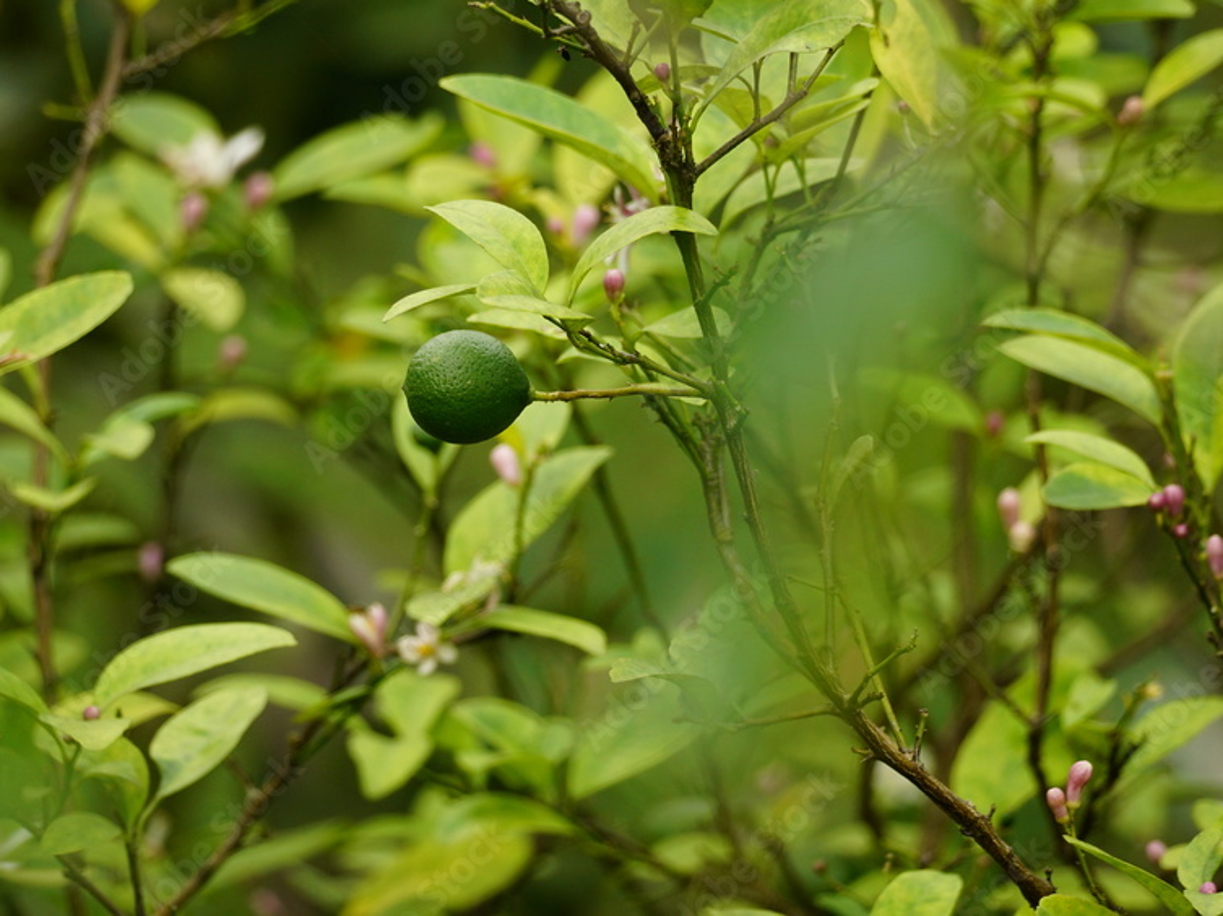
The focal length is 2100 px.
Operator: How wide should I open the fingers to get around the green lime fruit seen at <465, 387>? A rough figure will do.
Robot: around 35 mm
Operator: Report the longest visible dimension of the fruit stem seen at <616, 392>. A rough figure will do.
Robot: around 46 mm
